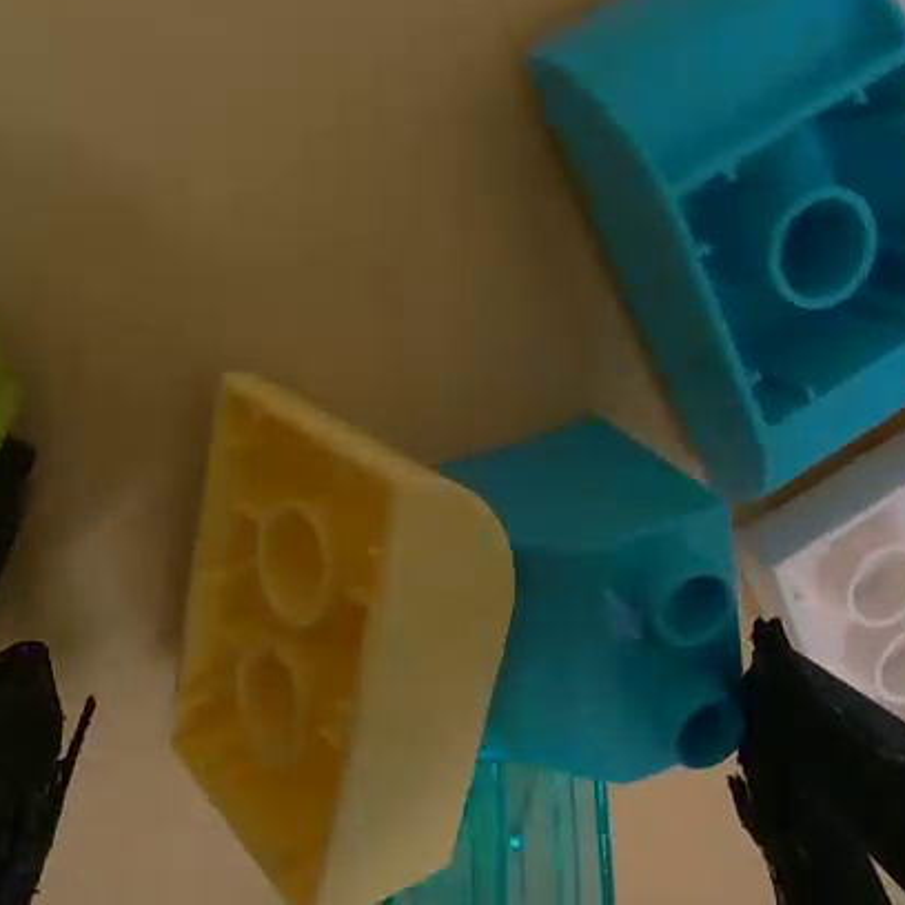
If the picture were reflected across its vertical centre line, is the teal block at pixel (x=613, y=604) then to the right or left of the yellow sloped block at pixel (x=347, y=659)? left
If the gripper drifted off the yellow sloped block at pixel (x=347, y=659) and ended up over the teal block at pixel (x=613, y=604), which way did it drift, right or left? right
